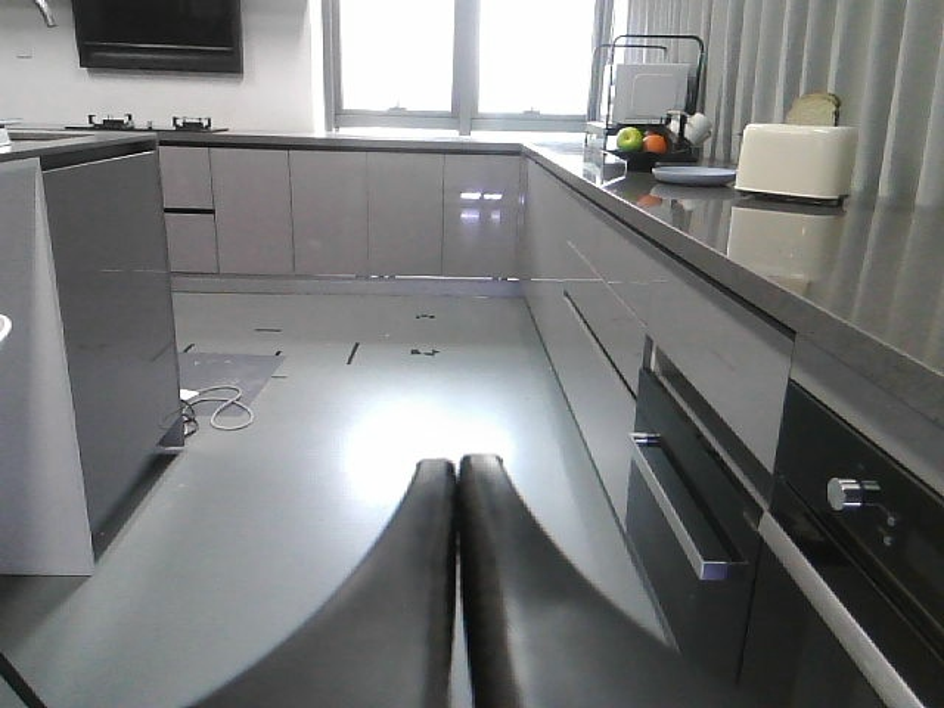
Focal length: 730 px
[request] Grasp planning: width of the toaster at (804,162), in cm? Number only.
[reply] 15
